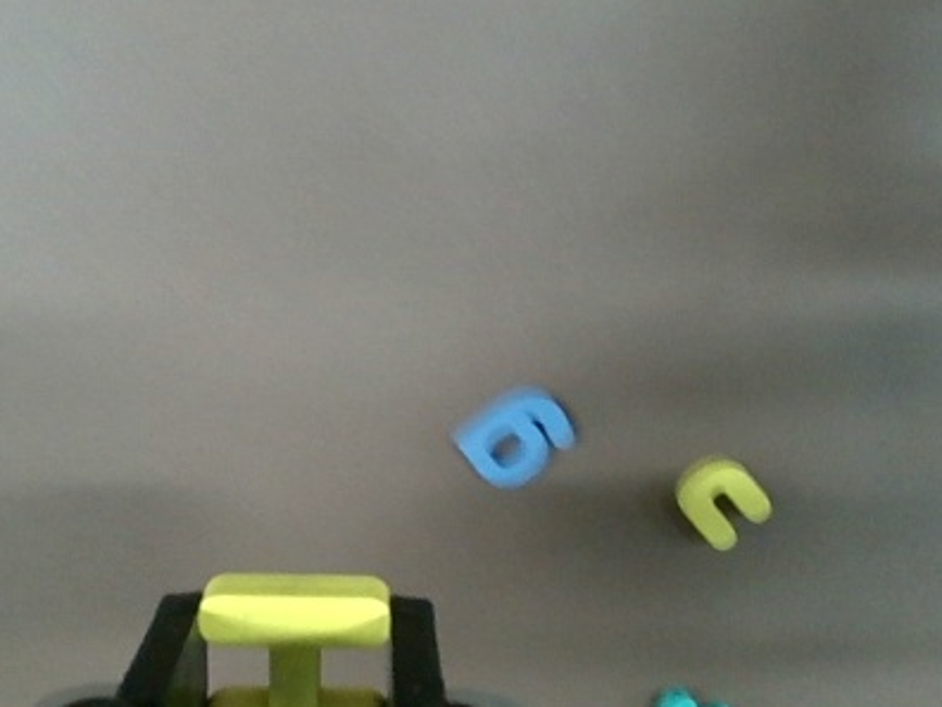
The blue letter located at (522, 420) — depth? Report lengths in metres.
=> 0.287
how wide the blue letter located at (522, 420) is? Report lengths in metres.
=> 0.032
